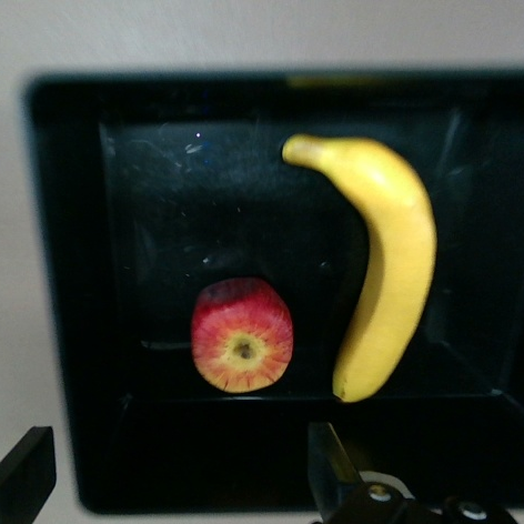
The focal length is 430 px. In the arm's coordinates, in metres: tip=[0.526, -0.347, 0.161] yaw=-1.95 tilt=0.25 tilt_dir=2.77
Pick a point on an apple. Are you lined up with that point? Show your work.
Apple: pixel (243, 350)
Spot straight below the gripper: (194, 302)
Error right in the image ≈ 0.029 m
Error up in the image ≈ -0.020 m
Image right, in the arm's axes = (cos(yaw), sin(yaw)) = (cos(-1.95), sin(-1.95)) = (-0.370, -0.929)
Image up, in the arm's axes = (-sin(yaw), cos(yaw)) = (0.929, -0.370)
Move = error right × image right + error up × image up = 0.029 × (-0.370, -0.929) + (-0.020) × (0.929, -0.370) = (-0.029, -0.020) m
New position = tip + move = (0.526, -0.347) + (-0.029, -0.020) = (0.497, -0.367) m
Distance to move = √((-0.029)² + (-0.020)²) = 0.035 m
Lined up (within 0.02 m)? 0.035 ≥ 0.02, so no
